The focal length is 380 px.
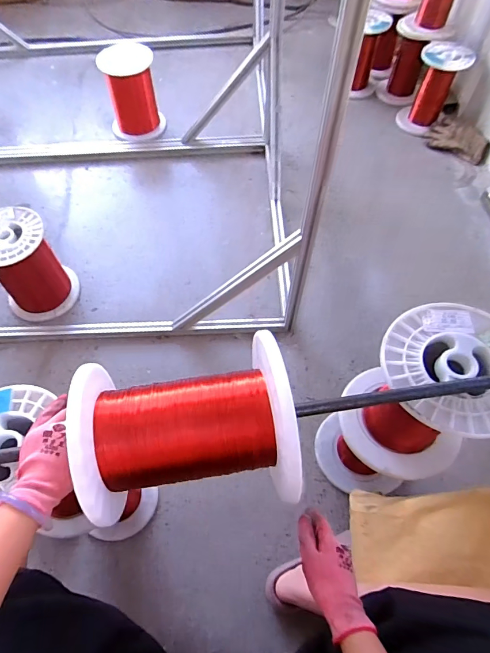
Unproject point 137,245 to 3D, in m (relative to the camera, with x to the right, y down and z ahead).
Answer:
(-0.353, -0.253, 1.245)

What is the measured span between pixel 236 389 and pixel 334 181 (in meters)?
1.246

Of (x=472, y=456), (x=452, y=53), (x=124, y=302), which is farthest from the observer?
(x=452, y=53)

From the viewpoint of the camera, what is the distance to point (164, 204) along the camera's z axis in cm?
135.9

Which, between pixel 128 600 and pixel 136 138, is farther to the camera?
pixel 136 138

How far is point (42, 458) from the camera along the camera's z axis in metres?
0.402

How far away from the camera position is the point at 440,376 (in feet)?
1.751

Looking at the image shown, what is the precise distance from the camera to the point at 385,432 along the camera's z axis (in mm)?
674

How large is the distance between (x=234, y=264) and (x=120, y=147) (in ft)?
2.485

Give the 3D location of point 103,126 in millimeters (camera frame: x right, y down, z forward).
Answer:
(-575, -789, 1603)

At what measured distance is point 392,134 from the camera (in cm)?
155.4

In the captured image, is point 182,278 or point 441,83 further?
point 441,83

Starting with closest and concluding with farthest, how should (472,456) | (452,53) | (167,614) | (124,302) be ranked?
(167,614) → (472,456) → (124,302) → (452,53)

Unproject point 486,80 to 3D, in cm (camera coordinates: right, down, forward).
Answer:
(81.2, -81.9, 146.3)

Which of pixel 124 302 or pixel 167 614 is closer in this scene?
pixel 167 614

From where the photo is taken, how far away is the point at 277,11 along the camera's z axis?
1.205 metres

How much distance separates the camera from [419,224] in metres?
1.347

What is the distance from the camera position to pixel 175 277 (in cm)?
114.8

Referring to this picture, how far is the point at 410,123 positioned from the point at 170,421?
5.227 feet

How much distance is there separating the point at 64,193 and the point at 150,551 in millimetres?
1230

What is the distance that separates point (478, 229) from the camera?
127.5 cm

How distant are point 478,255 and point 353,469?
810 millimetres

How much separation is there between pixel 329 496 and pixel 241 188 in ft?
3.449
